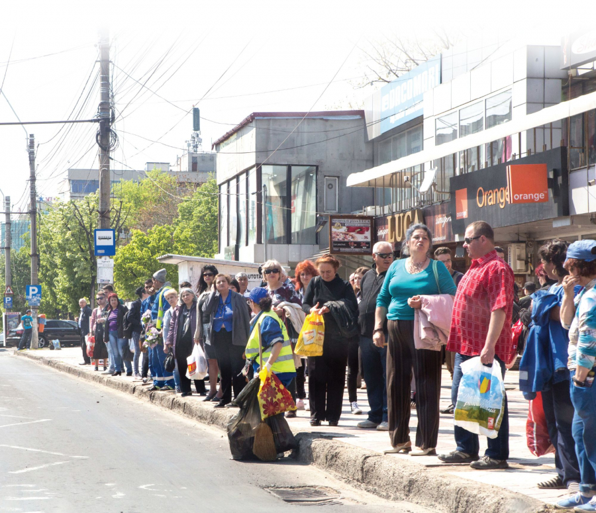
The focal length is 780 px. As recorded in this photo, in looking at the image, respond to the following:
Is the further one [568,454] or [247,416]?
[247,416]

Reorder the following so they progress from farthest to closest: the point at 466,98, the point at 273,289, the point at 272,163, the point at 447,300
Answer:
the point at 272,163, the point at 466,98, the point at 273,289, the point at 447,300

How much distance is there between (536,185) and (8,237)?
36.3 m

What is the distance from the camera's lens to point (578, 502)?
452 centimetres

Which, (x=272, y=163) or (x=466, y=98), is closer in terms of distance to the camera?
(x=466, y=98)

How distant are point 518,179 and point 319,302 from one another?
923 centimetres

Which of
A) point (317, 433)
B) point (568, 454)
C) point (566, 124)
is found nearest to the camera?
point (568, 454)

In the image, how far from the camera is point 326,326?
324 inches

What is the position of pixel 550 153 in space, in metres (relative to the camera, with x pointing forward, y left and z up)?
(16.06, -5.19, 2.12)

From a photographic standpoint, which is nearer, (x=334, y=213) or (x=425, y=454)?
(x=425, y=454)

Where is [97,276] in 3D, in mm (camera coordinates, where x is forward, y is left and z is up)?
(18922, 4847, -481)

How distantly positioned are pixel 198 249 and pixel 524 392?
2167 inches

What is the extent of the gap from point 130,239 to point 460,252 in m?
52.0

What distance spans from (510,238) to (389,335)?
1352 centimetres

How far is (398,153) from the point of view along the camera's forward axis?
2850 cm

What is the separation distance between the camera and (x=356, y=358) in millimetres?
9414

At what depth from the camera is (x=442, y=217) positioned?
20.8 metres

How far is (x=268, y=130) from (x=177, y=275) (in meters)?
25.2

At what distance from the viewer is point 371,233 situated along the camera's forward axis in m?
25.3

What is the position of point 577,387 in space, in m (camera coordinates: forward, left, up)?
(4.49, -1.60, -0.75)

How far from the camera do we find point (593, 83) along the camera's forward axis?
17156 millimetres

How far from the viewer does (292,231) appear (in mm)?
31891

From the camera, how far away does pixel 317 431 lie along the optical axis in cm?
774
